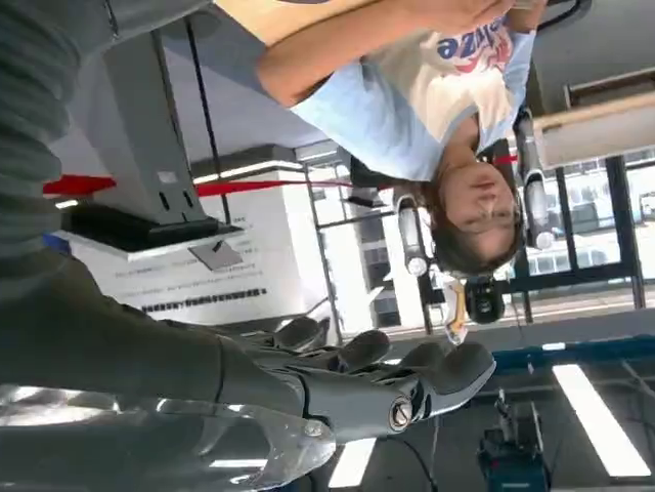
Can you see whether the point at [632, 76] or the point at [520, 351] is farther from the camera?
The point at [520, 351]
Give me the direct distance from the point at [360, 180] to the point at [127, 268]. Give it in metres.
Roughly 4.27 m
Which is closest to the camera between the point at [139, 60] and the point at [127, 268]?
The point at [139, 60]
how far behind the point at [596, 428], depth-wise, is the point at [501, 347] in metres?
Roughly 1.30 m
